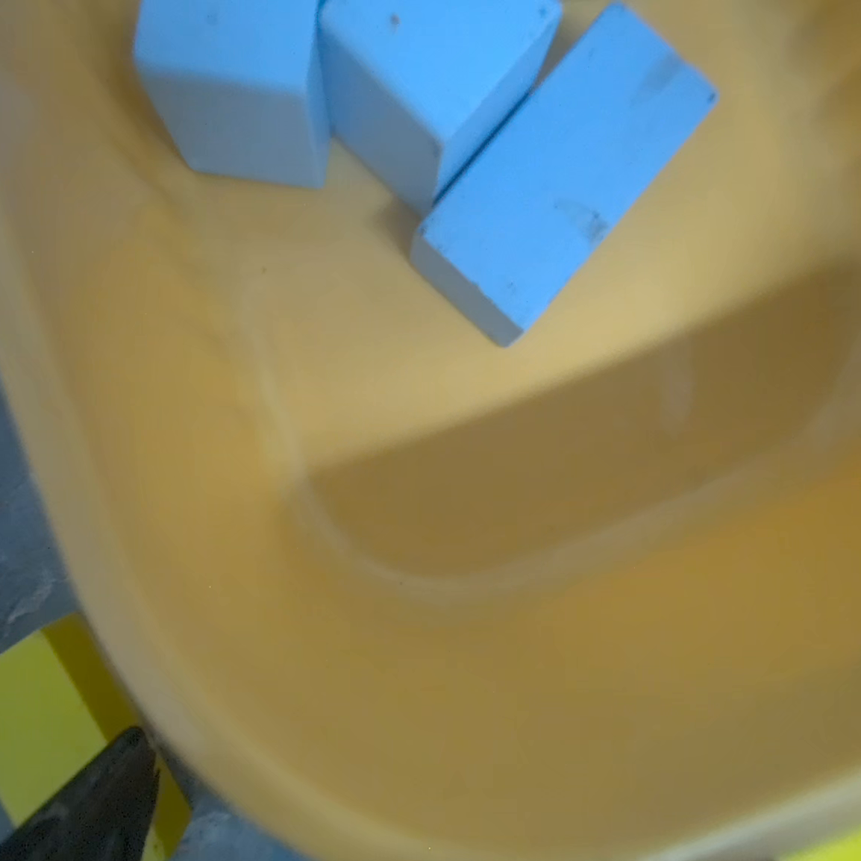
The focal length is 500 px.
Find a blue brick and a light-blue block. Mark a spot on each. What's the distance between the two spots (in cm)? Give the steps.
Blue brick: at (227, 57), depth ~ 8.4 cm
Light-blue block: at (580, 151), depth ~ 9.8 cm
Offset in the image plane ~ 6.5 cm
Depth offset = 9.8 - 8.4 = 1.4 cm
Distance = sqrt(offset in the image plane**2 + depth offset**2) = sqrt(6.5**2 + 1.4**2) = 6.6 cm
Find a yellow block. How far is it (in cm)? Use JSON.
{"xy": [38, 710], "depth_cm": 9.8}
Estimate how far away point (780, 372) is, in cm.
11.2
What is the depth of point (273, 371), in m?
0.11
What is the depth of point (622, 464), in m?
0.11
